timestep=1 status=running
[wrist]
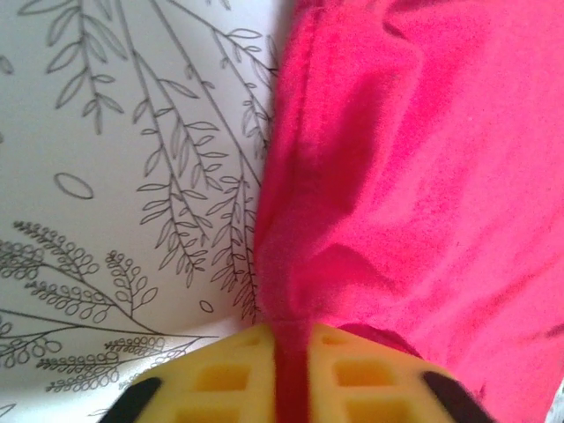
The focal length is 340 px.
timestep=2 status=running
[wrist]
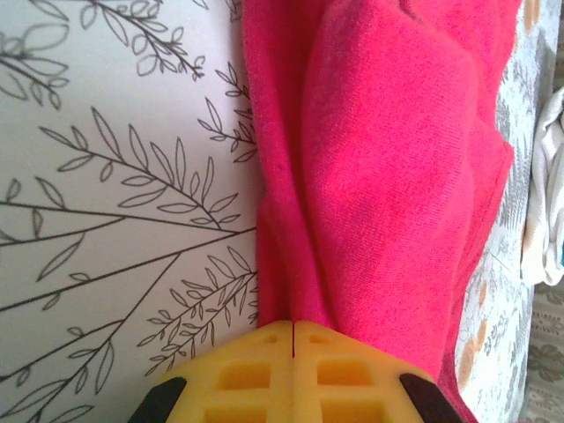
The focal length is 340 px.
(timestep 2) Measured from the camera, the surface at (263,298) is 89 millimeters away.
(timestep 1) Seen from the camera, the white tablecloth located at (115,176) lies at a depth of 76 millimeters.
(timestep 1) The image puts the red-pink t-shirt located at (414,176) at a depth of 137 millimeters.
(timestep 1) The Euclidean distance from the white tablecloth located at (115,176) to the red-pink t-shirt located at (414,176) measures 109 millimeters.
